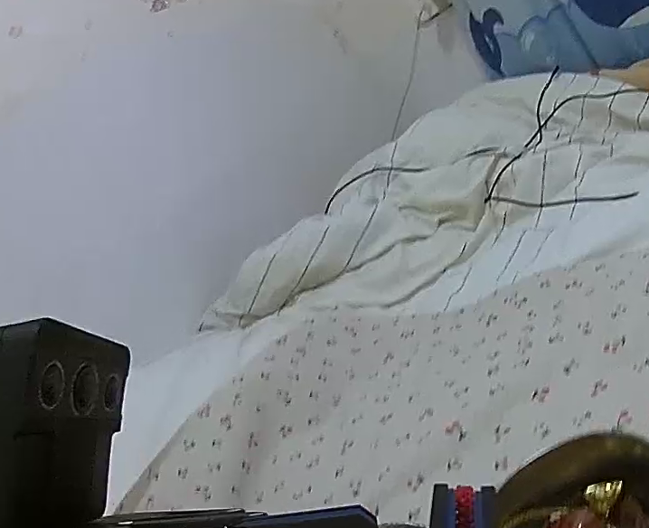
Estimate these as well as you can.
**Question:** At which pixel can you see a wall, and how far away, in millimeters? Don't guess: give "can't see it" if it isn't shown.
**Answer:** (11, 170), 854 millimetres

